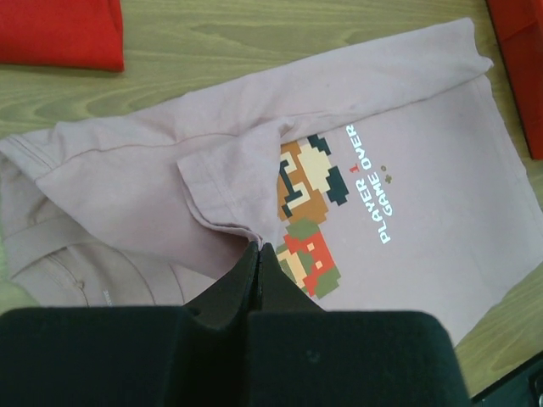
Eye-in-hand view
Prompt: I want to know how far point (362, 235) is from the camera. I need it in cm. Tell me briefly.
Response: Roughly 37.0 cm from the viewpoint.

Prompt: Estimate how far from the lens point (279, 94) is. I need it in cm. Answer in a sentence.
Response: It's about 34.4 cm away.

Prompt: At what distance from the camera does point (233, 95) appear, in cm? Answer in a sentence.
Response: Point (233, 95) sits about 32.2 cm away.

